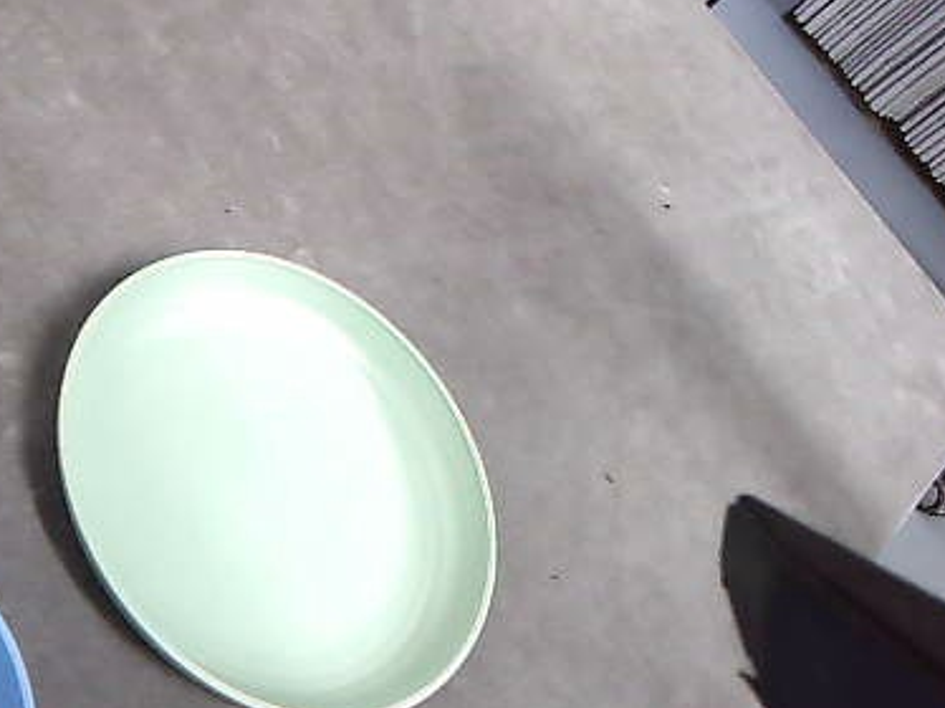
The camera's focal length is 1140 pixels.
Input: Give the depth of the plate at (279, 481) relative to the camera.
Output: 47.0cm
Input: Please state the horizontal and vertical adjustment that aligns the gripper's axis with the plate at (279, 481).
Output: left: 1.1cm / down: 17.9cm
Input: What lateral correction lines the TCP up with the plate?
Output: left: 1.1cm
